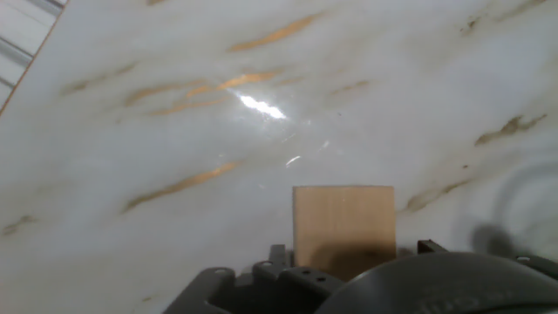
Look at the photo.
Tell me the distance from the viewpoint to the surface at column 69, row 250.
Options: 53.5 centimetres | 28.9 centimetres
28.9 centimetres
Tell me the distance from the viewpoint to the surface at column 283, row 198.
Options: 17.6 centimetres | 29.0 centimetres
29.0 centimetres
Tell me the distance from the viewpoint to the surface at column 86, row 50.
Options: 56.4 centimetres | 29.8 centimetres | 106.9 centimetres
29.8 centimetres
Tell me the distance from the viewpoint to the surface at column 17, row 92.
Options: 29.7 centimetres | 63.7 centimetres
29.7 centimetres
Tell me the distance from the viewpoint to the surface at column 377, row 171.
Options: 59.0 centimetres | 29.0 centimetres
29.0 centimetres
Tell me the distance from the viewpoint to the surface at column 399, row 18.
Options: 15.8 centimetres | 29.7 centimetres | 55.7 centimetres | 104.5 centimetres
29.7 centimetres
